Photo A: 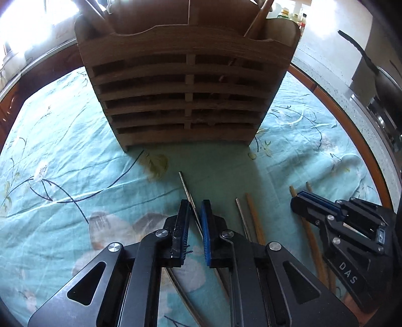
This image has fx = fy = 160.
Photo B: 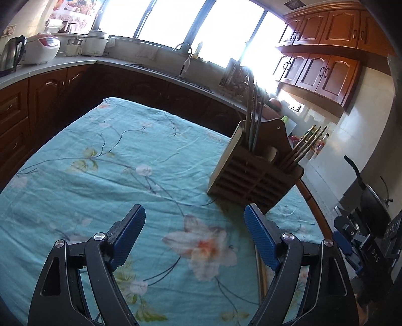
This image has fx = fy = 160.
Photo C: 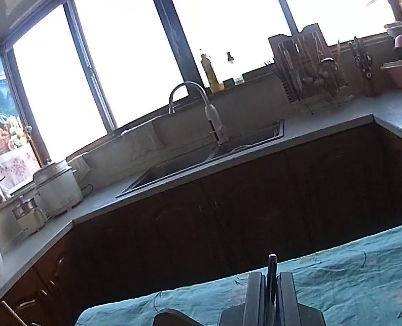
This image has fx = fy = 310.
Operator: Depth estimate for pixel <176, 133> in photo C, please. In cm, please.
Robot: 177.9
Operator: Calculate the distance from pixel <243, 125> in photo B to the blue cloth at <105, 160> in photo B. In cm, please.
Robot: 25.1
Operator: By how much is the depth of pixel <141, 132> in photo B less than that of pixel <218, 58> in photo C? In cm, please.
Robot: 131.7
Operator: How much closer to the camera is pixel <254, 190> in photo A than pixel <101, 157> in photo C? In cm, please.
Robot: 182.3
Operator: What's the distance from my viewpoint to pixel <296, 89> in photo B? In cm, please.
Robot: 116.9
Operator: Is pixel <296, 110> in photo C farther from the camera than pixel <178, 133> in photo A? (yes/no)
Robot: yes
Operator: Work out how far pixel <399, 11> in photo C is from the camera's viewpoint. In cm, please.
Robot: 141.0
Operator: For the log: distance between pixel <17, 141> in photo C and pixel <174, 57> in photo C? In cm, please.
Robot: 131.8
